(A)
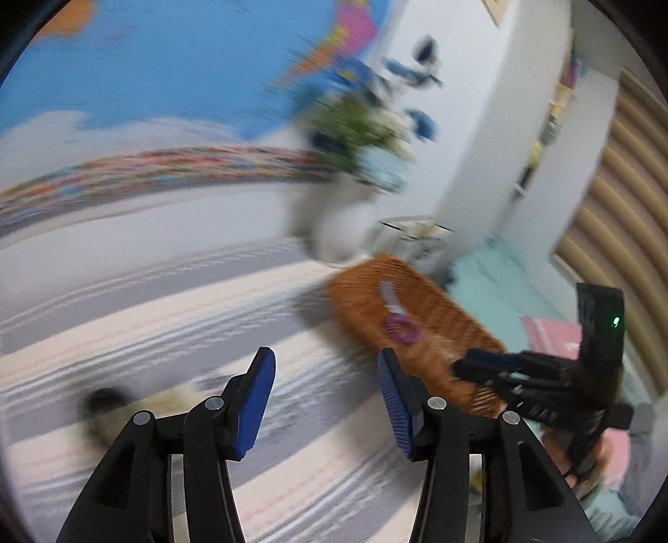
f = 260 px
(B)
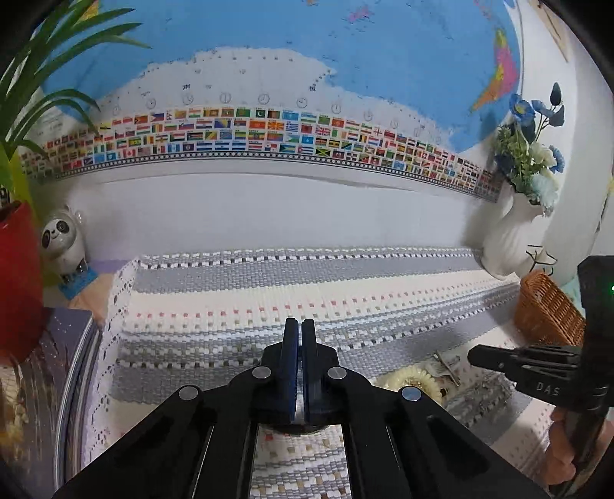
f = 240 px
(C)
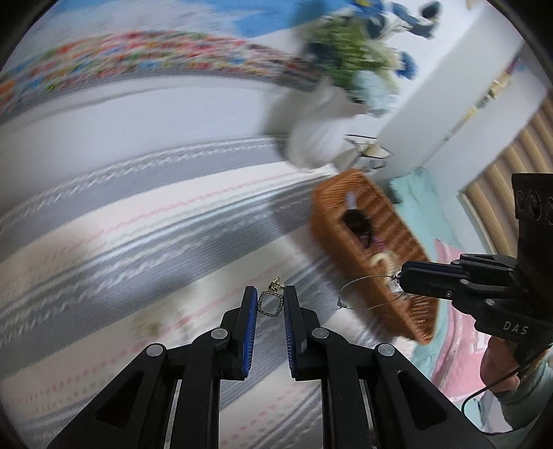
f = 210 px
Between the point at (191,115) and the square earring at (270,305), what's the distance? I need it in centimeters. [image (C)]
Roughly 26.2 centimetres
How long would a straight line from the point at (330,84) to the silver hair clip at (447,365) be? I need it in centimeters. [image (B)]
Roughly 32.8 centimetres
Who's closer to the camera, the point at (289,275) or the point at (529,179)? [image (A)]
The point at (289,275)
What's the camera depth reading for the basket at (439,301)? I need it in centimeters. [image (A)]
Roughly 39.9 centimetres
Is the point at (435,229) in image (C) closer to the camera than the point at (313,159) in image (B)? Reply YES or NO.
NO
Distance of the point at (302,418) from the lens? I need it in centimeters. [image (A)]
Roughly 25.1 centimetres
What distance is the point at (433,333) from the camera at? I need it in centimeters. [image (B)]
Roughly 23.4 centimetres
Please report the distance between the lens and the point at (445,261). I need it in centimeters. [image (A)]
Roughly 89.0 centimetres
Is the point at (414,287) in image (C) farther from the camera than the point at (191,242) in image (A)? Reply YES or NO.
NO
